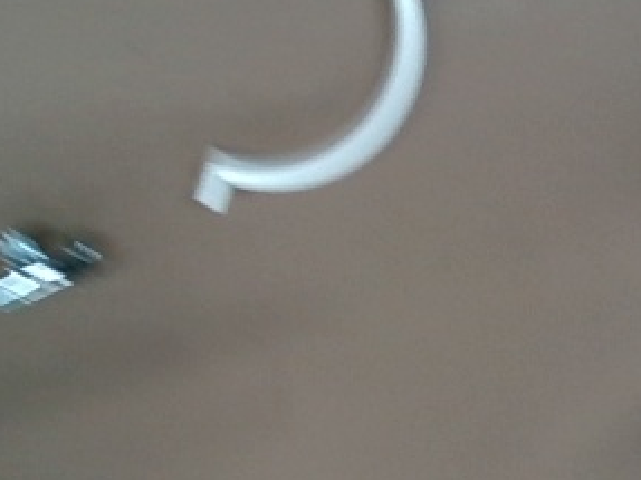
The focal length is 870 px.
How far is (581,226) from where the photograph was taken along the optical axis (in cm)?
51.7

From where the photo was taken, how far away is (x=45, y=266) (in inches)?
19.25

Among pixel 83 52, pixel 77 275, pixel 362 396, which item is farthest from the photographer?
pixel 362 396

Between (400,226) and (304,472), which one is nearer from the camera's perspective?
(400,226)

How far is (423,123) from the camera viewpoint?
0.490 metres

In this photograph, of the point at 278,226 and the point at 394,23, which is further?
the point at 278,226

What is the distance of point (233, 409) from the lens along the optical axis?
0.541m

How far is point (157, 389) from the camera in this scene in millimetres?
533

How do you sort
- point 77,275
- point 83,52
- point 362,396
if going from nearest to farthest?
1. point 83,52
2. point 77,275
3. point 362,396

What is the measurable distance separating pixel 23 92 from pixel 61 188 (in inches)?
2.09

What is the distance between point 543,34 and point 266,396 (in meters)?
0.271

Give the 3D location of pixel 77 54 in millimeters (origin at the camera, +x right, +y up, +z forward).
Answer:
(-123, 95, 468)

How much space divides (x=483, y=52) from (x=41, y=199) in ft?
0.836

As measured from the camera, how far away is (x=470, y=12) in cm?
47.2

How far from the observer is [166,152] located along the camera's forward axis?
487mm

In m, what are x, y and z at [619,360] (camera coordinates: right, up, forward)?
(0.197, -0.079, 0.549)

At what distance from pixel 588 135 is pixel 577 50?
5.0 centimetres

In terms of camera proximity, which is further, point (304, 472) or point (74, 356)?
point (304, 472)

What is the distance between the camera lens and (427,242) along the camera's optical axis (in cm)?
51.4

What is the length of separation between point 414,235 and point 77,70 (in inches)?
8.02

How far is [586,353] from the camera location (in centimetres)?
54.6

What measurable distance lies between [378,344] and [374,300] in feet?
0.099

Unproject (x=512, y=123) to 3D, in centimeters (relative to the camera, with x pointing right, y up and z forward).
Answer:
(11.1, 6.7, 49.3)
